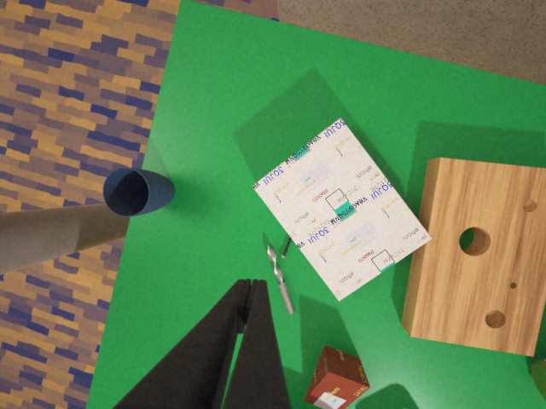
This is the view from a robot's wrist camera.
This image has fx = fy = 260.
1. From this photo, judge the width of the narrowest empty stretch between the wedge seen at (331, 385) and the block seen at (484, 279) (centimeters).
Roughly 6.6 cm.
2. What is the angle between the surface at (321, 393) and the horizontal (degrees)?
Roughly 31 degrees.
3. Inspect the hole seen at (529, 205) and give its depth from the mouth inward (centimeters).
Roughly 0.4 cm.
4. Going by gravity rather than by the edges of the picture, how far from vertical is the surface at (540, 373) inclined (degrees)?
Roughly 0 degrees.
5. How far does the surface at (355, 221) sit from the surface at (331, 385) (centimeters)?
Roughly 19.0 cm.
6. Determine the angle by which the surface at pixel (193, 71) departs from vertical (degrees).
Roughly 90 degrees.
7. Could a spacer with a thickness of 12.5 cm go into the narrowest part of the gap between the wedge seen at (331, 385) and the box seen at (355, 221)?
No.
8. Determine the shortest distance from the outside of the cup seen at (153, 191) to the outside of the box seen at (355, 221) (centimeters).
Roughly 10.0 cm.
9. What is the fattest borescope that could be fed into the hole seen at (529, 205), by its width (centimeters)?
Roughly 1.3 cm.
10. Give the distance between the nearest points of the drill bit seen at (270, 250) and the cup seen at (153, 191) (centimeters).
Roughly 13.0 cm.
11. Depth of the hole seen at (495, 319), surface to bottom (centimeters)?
Roughly 0.8 cm.
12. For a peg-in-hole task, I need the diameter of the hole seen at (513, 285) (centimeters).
Roughly 0.7 cm.
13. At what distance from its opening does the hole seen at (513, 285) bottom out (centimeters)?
Roughly 0.4 cm.
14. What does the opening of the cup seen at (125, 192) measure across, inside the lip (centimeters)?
Roughly 4.9 cm.
